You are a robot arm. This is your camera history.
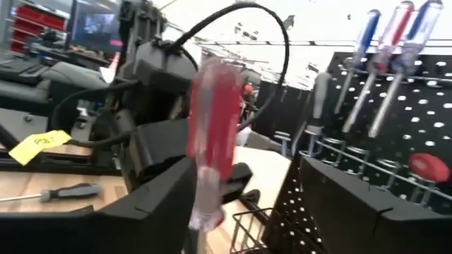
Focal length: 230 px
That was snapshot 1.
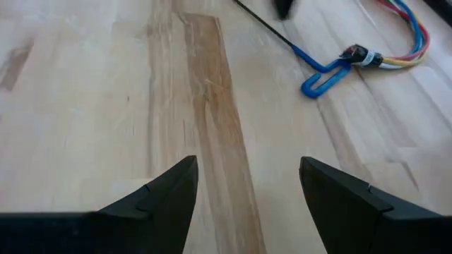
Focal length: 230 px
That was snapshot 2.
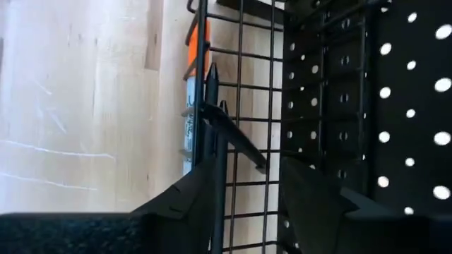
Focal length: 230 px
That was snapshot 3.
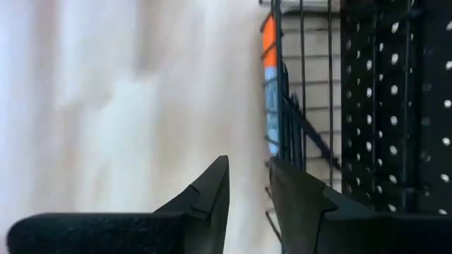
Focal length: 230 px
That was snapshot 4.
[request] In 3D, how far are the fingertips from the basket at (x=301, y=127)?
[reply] 16.3 cm in a straight line.
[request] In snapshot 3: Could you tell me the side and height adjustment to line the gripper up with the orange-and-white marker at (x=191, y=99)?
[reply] Just 3.8 cm left and 1.8 cm up.
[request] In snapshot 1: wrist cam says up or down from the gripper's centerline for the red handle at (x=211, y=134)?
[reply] Head up to aim at the red handle at (x=211, y=134).
